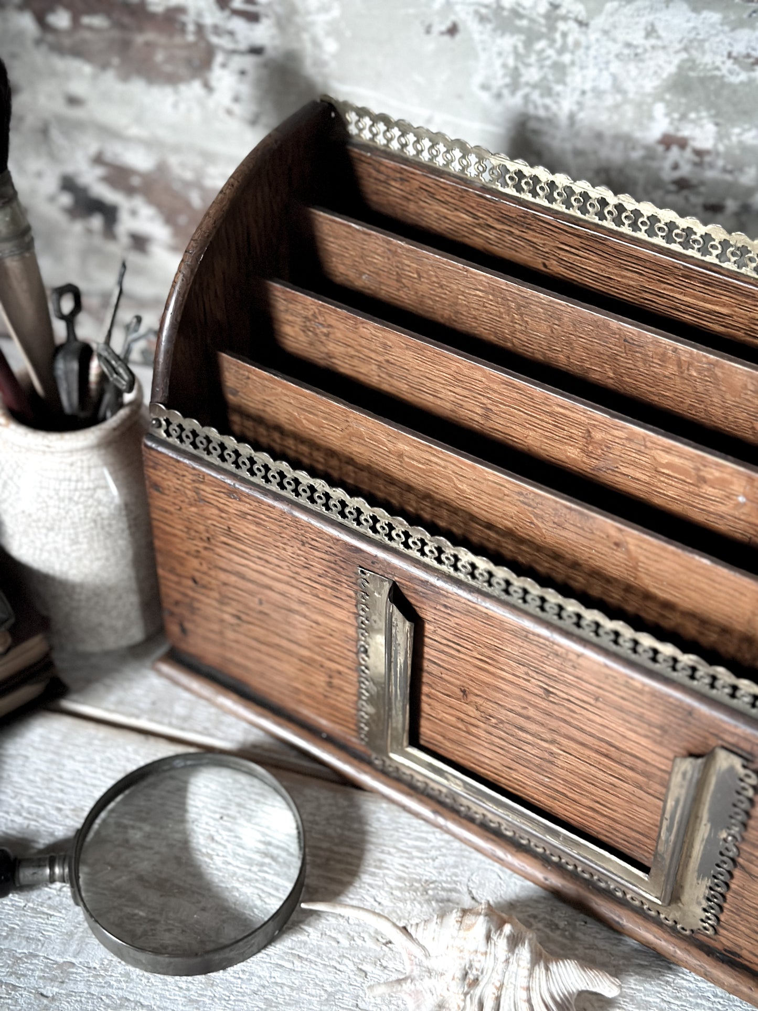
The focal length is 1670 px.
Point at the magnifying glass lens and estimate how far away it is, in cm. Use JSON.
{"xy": [189, 860], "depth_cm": 57.5}
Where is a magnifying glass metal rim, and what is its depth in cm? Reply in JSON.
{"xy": [214, 954], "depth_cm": 53.9}
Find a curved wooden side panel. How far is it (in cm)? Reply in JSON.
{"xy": [243, 257], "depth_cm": 57.3}
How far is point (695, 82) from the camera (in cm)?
59.2
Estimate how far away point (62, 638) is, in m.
0.64
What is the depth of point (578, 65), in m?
0.61
